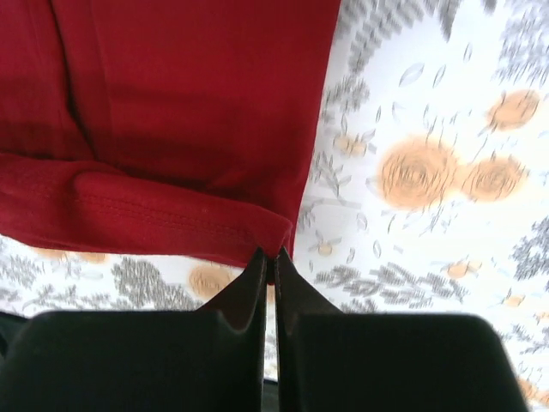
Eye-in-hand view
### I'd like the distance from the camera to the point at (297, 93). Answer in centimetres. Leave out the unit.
17.6

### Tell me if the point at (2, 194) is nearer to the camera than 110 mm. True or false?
False.

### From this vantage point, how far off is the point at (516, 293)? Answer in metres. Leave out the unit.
0.226

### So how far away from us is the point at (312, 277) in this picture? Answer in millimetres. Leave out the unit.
249

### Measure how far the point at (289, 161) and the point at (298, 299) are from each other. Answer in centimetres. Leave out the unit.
11.6

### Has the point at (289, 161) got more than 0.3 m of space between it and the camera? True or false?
False.

